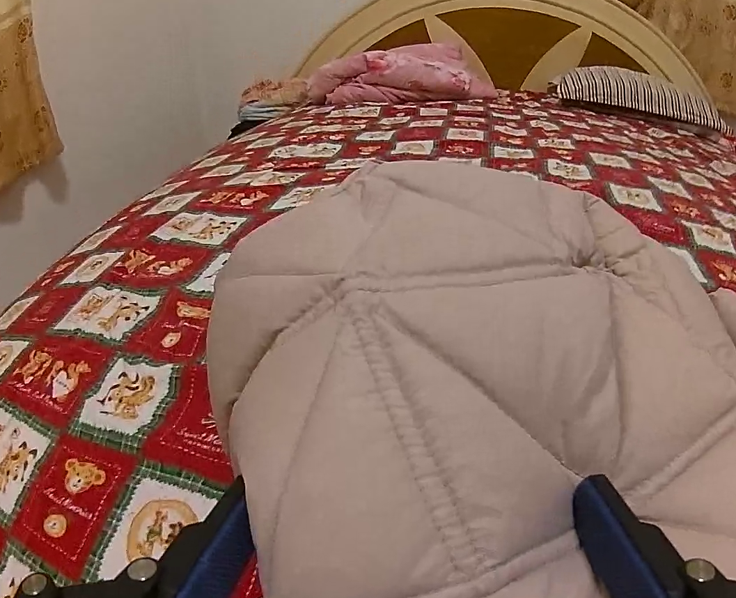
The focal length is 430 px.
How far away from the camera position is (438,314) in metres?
0.12

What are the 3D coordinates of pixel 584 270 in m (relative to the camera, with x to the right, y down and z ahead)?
(0.080, -0.013, 0.146)

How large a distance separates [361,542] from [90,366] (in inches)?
13.49

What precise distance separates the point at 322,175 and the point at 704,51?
1.72 meters

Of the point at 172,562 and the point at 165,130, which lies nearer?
the point at 172,562

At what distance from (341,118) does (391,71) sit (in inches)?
11.97

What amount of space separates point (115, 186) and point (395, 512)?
70.12 inches

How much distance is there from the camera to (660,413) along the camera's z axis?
10.2 centimetres

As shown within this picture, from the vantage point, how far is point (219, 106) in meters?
1.86

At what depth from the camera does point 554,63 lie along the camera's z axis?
4.595 ft

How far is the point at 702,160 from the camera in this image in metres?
0.76

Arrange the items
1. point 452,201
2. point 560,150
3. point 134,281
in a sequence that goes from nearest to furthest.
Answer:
point 452,201 < point 134,281 < point 560,150

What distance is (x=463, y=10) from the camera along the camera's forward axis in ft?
4.54

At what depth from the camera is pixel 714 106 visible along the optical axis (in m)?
1.23

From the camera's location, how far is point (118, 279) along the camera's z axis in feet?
1.47

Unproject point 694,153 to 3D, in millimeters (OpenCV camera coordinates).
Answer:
(789, -403, 803)

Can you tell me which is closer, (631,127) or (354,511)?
(354,511)

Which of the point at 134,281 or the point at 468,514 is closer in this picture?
the point at 468,514

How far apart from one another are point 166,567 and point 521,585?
0.250ft

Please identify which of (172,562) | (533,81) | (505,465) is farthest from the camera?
(533,81)

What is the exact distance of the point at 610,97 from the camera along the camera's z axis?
3.665ft

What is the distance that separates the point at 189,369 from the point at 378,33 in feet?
5.50

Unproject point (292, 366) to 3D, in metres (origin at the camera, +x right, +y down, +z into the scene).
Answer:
(-0.021, 0.019, 0.119)
